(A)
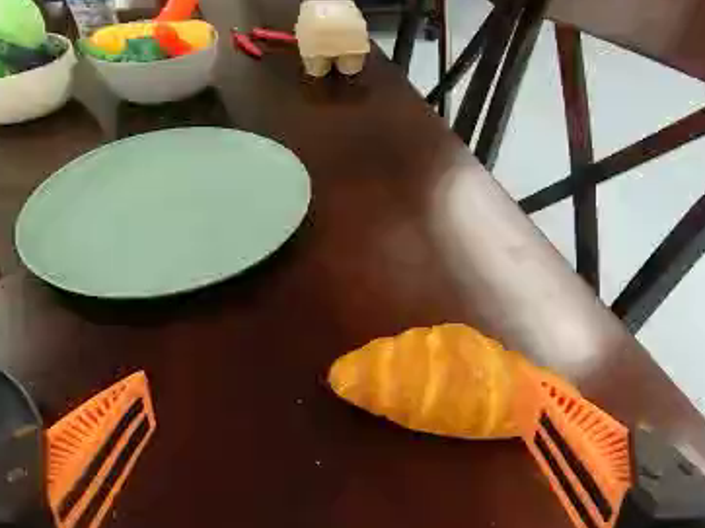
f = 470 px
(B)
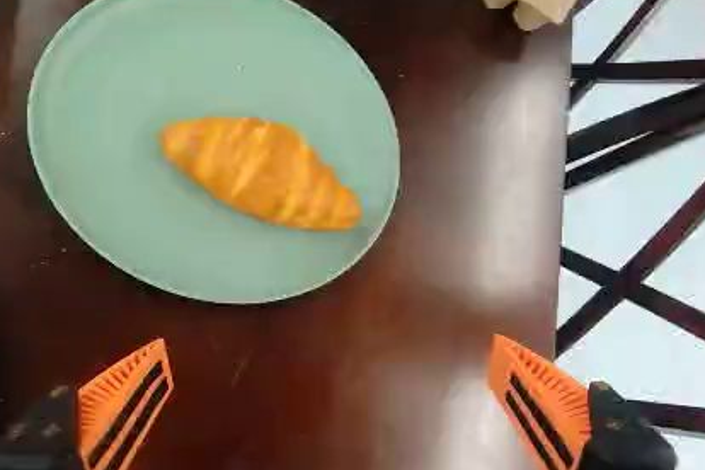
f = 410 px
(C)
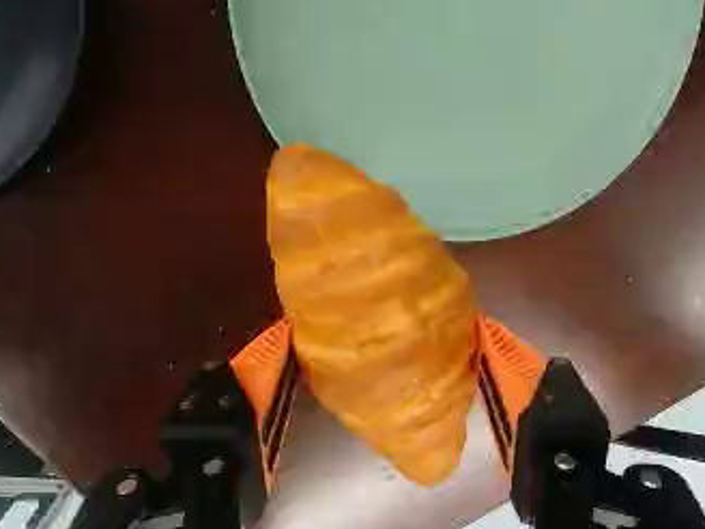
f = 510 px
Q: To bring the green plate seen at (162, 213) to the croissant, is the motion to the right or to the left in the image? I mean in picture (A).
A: Right
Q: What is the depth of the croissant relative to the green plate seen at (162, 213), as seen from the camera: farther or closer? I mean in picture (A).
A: Closer
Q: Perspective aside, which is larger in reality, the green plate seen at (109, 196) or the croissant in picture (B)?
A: The green plate
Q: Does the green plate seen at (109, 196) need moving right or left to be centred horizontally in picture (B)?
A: Right
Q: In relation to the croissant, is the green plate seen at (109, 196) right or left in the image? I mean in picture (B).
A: Left
